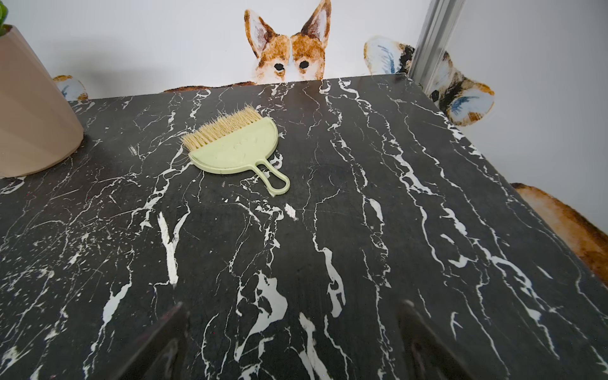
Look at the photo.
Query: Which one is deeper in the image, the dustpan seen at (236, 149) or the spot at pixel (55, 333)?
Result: The dustpan seen at (236, 149)
